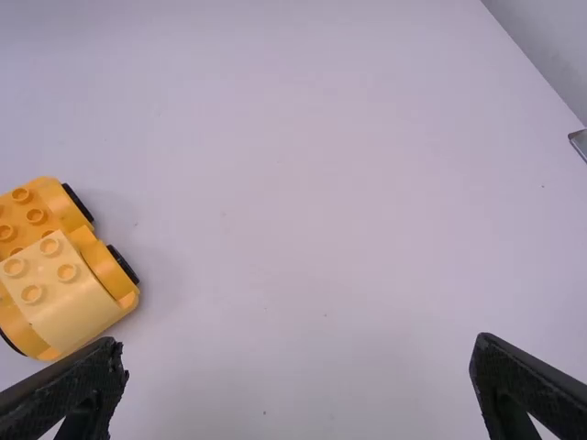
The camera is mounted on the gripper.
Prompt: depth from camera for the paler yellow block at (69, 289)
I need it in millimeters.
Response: About 166 mm

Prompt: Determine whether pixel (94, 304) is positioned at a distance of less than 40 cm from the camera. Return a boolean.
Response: True

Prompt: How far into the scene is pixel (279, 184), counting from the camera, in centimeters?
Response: About 25.3 cm

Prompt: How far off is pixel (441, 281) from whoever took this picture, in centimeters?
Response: About 24.2 cm

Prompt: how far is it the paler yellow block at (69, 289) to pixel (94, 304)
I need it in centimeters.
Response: About 1.3 cm

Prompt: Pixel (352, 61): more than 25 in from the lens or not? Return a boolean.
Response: False

